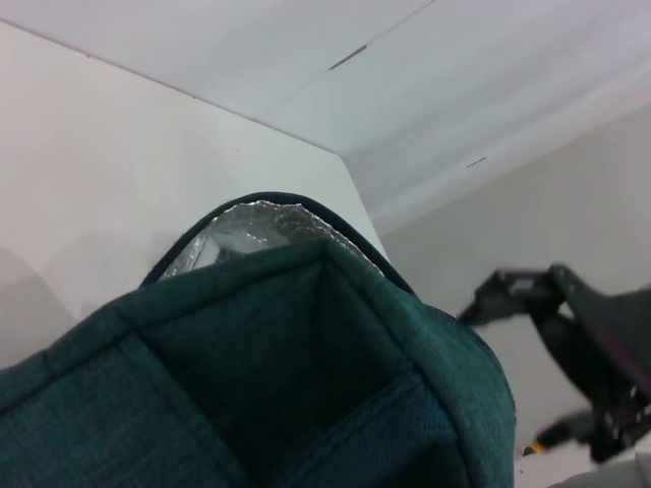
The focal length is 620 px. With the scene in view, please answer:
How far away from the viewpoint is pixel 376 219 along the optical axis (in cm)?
136.9

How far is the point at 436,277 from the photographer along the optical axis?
1.539 metres

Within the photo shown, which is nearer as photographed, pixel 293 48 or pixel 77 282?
pixel 77 282

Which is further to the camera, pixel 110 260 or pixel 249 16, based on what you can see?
pixel 249 16

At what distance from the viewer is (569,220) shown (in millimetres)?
1468

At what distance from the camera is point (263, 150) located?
70.3 centimetres

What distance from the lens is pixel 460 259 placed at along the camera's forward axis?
152.3 centimetres

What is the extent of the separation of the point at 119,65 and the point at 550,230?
3.977ft

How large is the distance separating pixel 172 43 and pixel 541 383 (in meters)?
1.206

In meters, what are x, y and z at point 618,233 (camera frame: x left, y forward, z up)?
(-0.698, 1.452, 0.033)

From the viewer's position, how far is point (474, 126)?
39.57 inches

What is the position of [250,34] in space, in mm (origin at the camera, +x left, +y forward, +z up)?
(56, 519, 178)

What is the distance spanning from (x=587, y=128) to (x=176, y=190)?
1.126 meters

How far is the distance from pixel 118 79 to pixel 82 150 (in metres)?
0.107

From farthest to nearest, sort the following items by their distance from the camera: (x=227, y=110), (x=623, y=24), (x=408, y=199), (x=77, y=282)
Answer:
(x=408, y=199)
(x=623, y=24)
(x=227, y=110)
(x=77, y=282)

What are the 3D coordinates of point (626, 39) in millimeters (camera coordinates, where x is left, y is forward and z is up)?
(-436, 886, 295)

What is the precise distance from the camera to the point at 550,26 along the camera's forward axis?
74.4 cm

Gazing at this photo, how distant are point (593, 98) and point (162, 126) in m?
0.876

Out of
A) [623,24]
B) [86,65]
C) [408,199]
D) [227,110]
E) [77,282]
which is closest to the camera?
[77,282]

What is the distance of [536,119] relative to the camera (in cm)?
110.4

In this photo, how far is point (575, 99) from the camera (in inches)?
42.48

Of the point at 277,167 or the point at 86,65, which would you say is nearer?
the point at 86,65

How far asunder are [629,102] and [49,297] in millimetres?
1269
